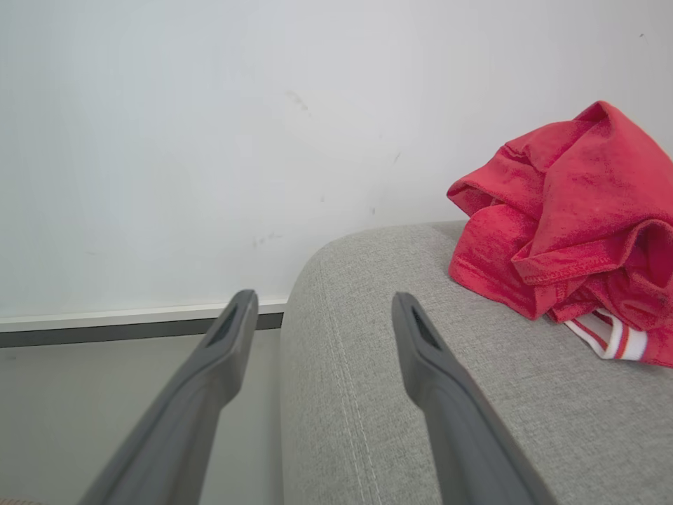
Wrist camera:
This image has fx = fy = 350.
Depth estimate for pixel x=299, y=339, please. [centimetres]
~28.4 centimetres
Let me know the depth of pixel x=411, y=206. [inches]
~23.6 inches
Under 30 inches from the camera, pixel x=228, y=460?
yes
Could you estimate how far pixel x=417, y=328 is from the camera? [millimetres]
~87 millimetres
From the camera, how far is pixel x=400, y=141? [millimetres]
~532 millimetres
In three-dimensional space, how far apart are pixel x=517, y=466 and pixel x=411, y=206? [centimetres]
~56.7 centimetres
